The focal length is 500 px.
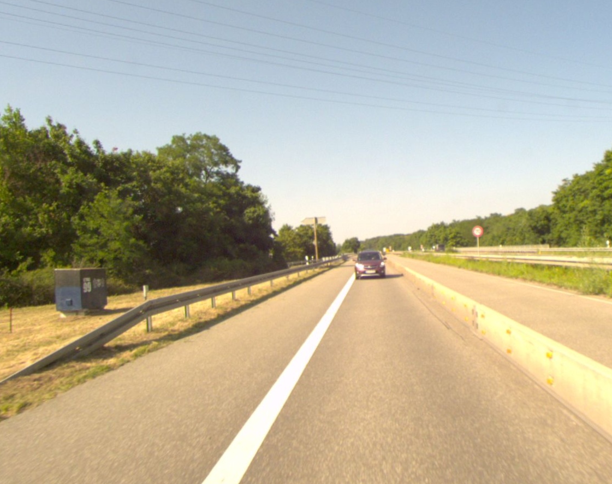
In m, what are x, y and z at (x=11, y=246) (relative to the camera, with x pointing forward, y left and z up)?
(27.01, 14.38, -0.26)

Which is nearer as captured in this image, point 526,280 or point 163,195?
point 526,280

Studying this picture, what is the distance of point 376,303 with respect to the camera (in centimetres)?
1499

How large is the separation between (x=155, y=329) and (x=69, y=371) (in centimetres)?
402

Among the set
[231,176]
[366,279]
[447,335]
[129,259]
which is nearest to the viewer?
[447,335]

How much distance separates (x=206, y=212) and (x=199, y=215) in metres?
0.57

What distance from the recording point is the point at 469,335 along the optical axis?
340 inches

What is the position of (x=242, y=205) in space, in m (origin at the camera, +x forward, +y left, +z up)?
(45.83, 5.27, 3.21)

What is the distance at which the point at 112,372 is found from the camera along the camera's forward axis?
7.53 m

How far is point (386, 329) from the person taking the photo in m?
10.1

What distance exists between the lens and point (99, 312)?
15.7 meters

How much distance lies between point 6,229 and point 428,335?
2538 centimetres

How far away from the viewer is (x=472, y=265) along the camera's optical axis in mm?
31516

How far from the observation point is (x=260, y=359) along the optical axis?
8038mm

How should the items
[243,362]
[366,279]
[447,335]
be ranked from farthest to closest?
[366,279] > [447,335] > [243,362]

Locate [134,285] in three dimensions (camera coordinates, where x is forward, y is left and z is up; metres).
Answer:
(29.70, 9.45, -2.49)

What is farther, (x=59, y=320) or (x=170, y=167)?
(x=170, y=167)

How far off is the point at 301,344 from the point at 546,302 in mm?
8099

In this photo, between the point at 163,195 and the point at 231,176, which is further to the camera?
the point at 231,176

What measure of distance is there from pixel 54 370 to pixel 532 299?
40.3 ft

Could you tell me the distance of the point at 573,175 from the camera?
2166 inches

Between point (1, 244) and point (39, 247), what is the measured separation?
3.13 meters

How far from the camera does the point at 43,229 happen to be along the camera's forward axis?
2924cm
